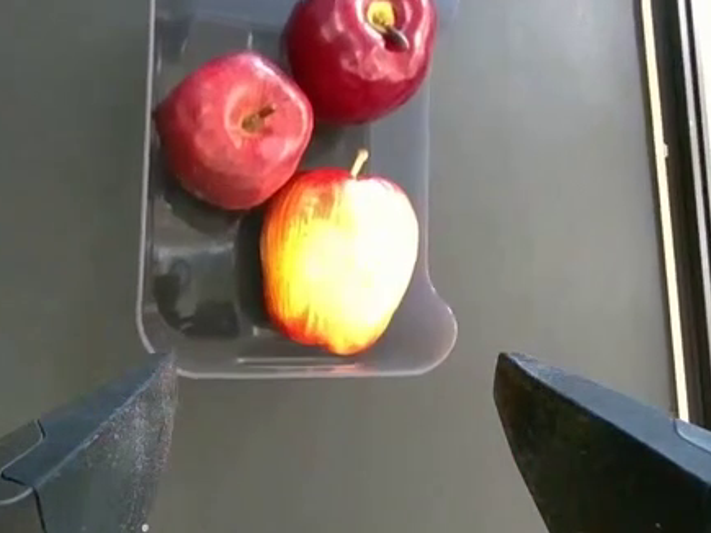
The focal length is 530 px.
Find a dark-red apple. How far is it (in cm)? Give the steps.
Pixel: (234, 115)
Opposite edges: (181, 184), (288, 77)
Apparent size = sqrt((288 - 181)^2 + (184 - 77)^2) = 151 px
True size: about 6.5 cm
Distance from the camera = focal length * true size / apparent size = 530 * 6.5 / 151 = 22.8 cm
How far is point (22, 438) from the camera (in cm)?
6.9
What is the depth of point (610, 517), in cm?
7.5
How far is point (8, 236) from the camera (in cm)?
26.3
